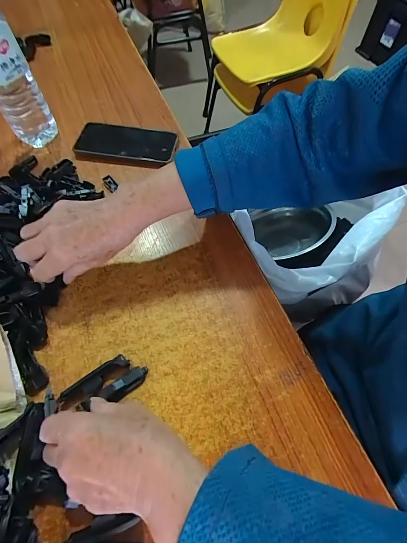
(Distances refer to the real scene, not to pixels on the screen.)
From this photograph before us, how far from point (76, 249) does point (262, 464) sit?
0.849 ft

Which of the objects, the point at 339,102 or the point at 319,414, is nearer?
the point at 339,102

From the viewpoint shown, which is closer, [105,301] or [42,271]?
[42,271]

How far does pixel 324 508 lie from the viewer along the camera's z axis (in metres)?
0.185

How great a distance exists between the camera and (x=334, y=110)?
246 mm

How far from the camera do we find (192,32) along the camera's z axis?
1560mm

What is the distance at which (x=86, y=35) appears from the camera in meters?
0.664

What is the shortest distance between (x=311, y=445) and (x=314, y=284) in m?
0.205

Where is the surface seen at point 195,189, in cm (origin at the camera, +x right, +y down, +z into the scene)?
(-0.9, -8.8, 30.4)

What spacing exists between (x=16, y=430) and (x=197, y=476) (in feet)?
0.621

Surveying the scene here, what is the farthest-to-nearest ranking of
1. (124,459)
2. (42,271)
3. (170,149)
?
(170,149), (42,271), (124,459)

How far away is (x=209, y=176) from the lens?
0.972 ft

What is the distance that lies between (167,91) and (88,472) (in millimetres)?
1735

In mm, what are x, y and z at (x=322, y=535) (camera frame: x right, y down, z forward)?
(71, 158, 169)

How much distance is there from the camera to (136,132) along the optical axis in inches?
18.96

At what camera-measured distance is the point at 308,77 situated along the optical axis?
916 mm

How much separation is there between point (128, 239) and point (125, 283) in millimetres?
70

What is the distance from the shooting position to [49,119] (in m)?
0.485

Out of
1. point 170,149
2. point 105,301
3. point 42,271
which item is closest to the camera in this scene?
point 42,271

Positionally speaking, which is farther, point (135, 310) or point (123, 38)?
point (123, 38)

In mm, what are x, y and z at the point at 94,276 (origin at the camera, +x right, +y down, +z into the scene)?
(-141, 6, 368)

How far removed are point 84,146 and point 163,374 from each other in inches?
15.03

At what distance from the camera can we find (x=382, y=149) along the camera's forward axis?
23.4 cm
